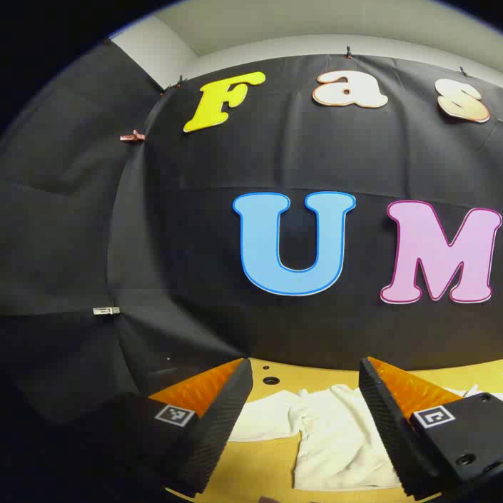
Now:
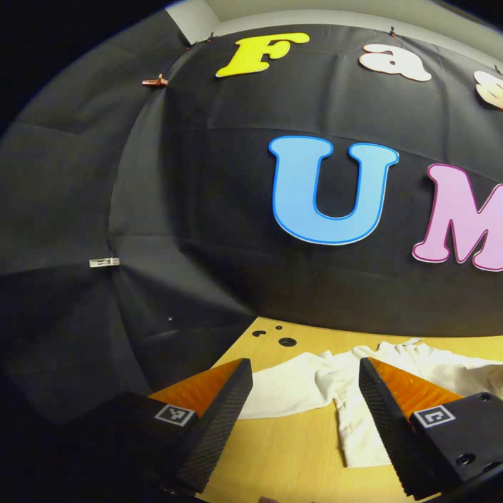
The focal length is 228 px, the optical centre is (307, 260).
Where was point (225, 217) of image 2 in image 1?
[206, 271]
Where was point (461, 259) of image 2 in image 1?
[435, 296]
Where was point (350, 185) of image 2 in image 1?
[310, 236]
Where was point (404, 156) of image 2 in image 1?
[362, 198]
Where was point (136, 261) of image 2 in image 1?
[134, 310]
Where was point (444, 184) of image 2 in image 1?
[406, 222]
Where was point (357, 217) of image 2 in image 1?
[320, 268]
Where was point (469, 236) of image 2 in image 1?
[442, 272]
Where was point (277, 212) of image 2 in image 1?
[247, 269]
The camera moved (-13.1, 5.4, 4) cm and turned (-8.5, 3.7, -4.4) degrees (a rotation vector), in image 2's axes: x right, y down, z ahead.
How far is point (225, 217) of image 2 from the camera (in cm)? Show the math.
Match in image 1: (206, 271)
Lens distortion: too large to triangulate
Depth by eye ≈ 61.5 cm
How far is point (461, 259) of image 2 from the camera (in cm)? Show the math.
Match in image 1: (435, 296)
Lens distortion: too large to triangulate
Depth by eye ≈ 57.0 cm
